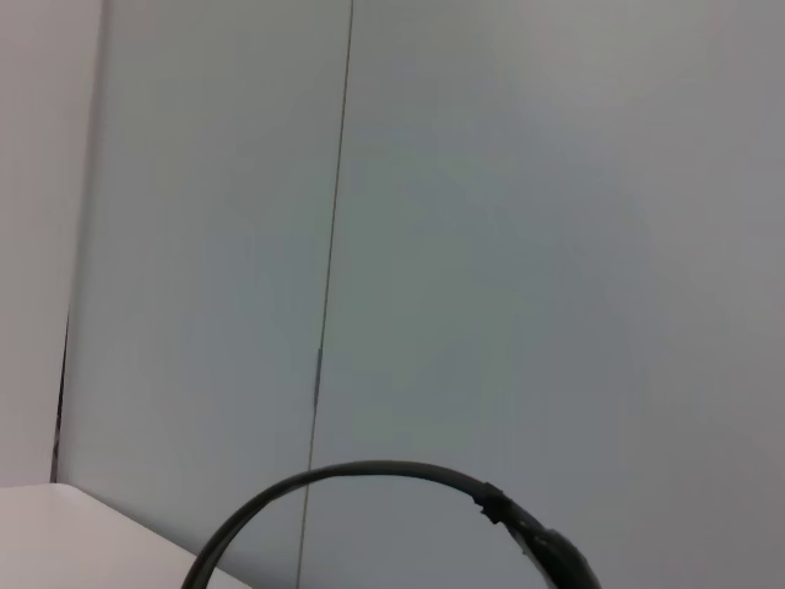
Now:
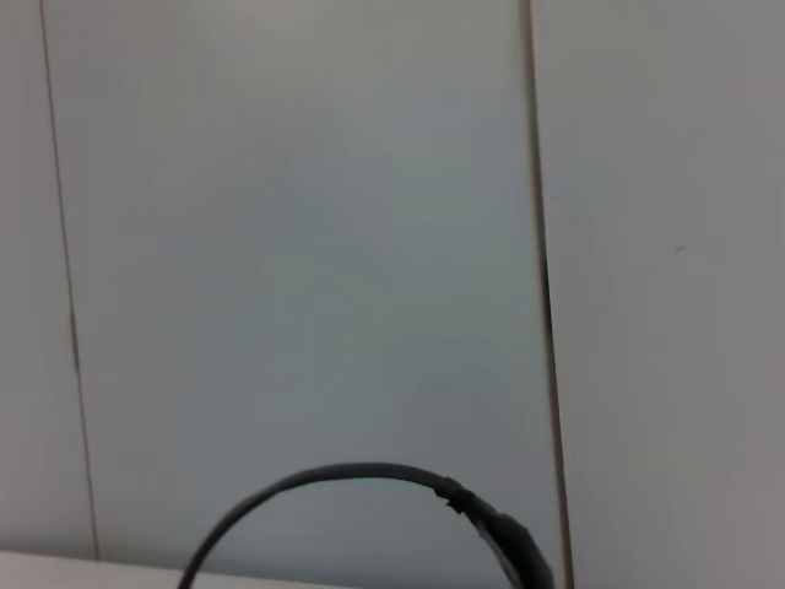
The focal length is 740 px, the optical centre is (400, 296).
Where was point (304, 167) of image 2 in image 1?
[601, 247]
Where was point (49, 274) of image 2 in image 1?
[307, 302]
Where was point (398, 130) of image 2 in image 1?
[737, 225]
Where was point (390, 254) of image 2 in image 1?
[694, 379]
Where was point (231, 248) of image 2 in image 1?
[494, 321]
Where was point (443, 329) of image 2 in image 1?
[751, 495]
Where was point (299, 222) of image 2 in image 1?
[581, 311]
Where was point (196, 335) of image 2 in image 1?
[438, 407]
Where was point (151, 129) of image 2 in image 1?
[434, 173]
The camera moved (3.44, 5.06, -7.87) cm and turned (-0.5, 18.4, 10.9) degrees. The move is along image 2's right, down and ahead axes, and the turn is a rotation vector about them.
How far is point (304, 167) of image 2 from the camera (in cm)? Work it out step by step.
Same point in image 1: (601, 247)
Lens distortion: small
Corrected for the turn = (601, 247) rotated by (0.5, -18.4, -10.9) degrees = (347, 228)
Shift in y = 228 - 167 = 61 px
Pixels from centre = 228 - 296 = -68 px
Depth = (focal length × move down - pixels from centre × move ahead) / shift = (740 × 5.06 - (-68) × (-7.87)) / 61 = (3744.4 - 535.16) / 61 = 3209.24 / 61 = 52.6 cm
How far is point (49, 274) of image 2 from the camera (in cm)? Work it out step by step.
Same point in image 1: (307, 302)
Lens distortion: small
Corrected for the turn = (307, 302) rotated by (0.5, -18.4, -10.9) degrees = (50, 339)
Shift in y = 339 - 274 = 65 px
Pixels from centre = 339 - 296 = 43 px
Depth = (focal length × move down - pixels from centre × move ahead) / shift = (740 × 5.06 - 43 × (-7.87)) / 65 = (3744.4 - (-338.41)) / 65 = 4082.81 / 65 = 62.8 cm
